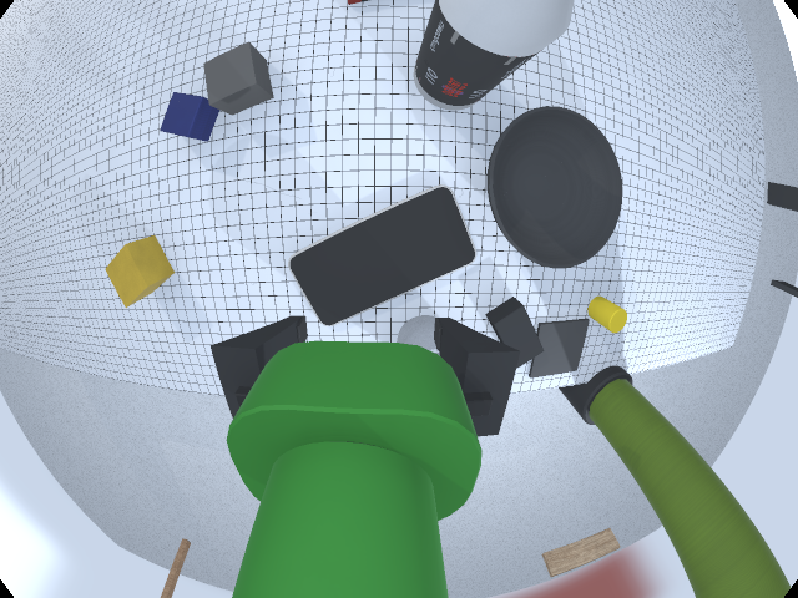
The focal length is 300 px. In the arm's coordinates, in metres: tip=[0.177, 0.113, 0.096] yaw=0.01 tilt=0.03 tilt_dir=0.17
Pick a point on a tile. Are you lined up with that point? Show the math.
Tile: at (559, 346)
Spot straight below the gripper: (373, 280)
Gap right in the image ≈ 0.203 m
Gap up in the image ≈ -0.075 m
Image right, in the arm's axes = (cos(yaw), sin(yaw)) = (cos(0.01), sin(0.01)) = (1.000, 0.010)
Image up, in the arm's axes = (-sin(yaw), cos(yaw)) = (-0.010, 1.000)
Move = gap right × image right + gap up × image up = 0.203 × (1.000, 0.010) + (-0.075) × (-0.010, 1.000) = (0.204, -0.073) m
Target = tip + move = (0.177, 0.113) + (0.204, -0.073) = (0.381, 0.040) m
Distance to move = √(0.204² + (-0.073)²) = 0.217 m
Lined up (within 0.02 m)? 0.217 ≥ 0.02, so no
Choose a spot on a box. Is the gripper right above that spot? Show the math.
Box: at (515, 329)
Spot straight below the gripper: (373, 280)
Gap right in the image ≈ 0.131 m
Gap up in the image ≈ -0.040 m
Image right, in the arm's axes = (cos(yaw), sin(yaw)) = (cos(0.01), sin(0.01)) = (1.000, 0.010)
Image up, in the arm's axes = (-sin(yaw), cos(yaw)) = (-0.010, 1.000)
Move = gap right × image right + gap up × image up = 0.131 × (1.000, 0.010) + (-0.040) × (-0.010, 1.000) = (0.131, -0.039) m
Target = tip + move = (0.177, 0.113) + (0.131, -0.039) = (0.308, 0.074) m
Distance to move = √(0.131² + (-0.039)²) = 0.137 m
Lined up (within 0.02 m)? 0.137 ≥ 0.02, so no
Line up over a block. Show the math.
Block: at (139, 269)
Spot straight below the gripper: (373, 280)
Gap right in the image ≈ -0.217 m
Gap up in the image ≈ 0.024 m
Image right, in the arm's axes = (cos(yaw), sin(yaw)) = (cos(0.01), sin(0.01)) = (1.000, 0.010)
Image up, in the arm's axes = (-sin(yaw), cos(yaw)) = (-0.010, 1.000)
Move = gap right × image right + gap up × image up = -0.217 × (1.000, 0.010) + 0.024 × (-0.010, 1.000) = (-0.217, 0.022) m
Target = tip + move = (0.177, 0.113) + (-0.217, 0.022) = (-0.040, 0.135) m
Distance to move = √((-0.217)² + 0.022²) = 0.218 m
Lined up before moving (within 0.02 m)? 0.218 ≥ 0.02, so no
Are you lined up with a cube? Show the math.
Cube: at (237, 80)
Spot straight below the gripper: (373, 280)
Gap right in the image ≈ -0.106 m
Gap up in the image ≈ 0.171 m
Image right, in the arm's axes = (cos(yaw), sin(yaw)) = (cos(0.01), sin(0.01)) = (1.000, 0.010)
Image up, in the arm's axes = (-sin(yaw), cos(yaw)) = (-0.010, 1.000)
Move = gap right × image right + gap up × image up = -0.106 × (1.000, 0.010) + 0.171 × (-0.010, 1.000) = (-0.108, 0.170) m
Target = tip + move = (0.177, 0.113) + (-0.108, 0.170) = (0.069, 0.283) m
Distance to move = √((-0.108)² + 0.170²) = 0.201 m
Lined up (within 0.02 m)? 0.201 ≥ 0.02, so no
